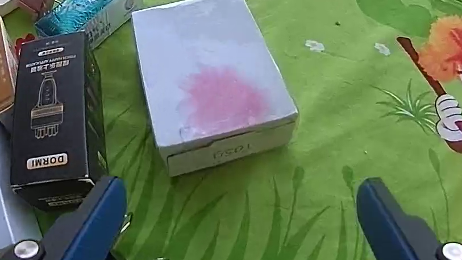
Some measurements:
Which is nearest the camera out of the black carton and the pink stain seen at (x=219, y=103)? Answer in a sentence.
Between the black carton and the pink stain seen at (x=219, y=103), the one closer to the camera is the black carton.

width of the pink stain seen at (x=219, y=103)? Answer in a sentence.
To grasp the pink stain seen at (x=219, y=103), the gripper must open about 0.037 metres.

how far is it the black carton seen at (x=58, y=162) to the pink stain seen at (x=219, y=103)
Answer in a sentence.
Measured point to point, the black carton seen at (x=58, y=162) and the pink stain seen at (x=219, y=103) are 0.076 metres apart.

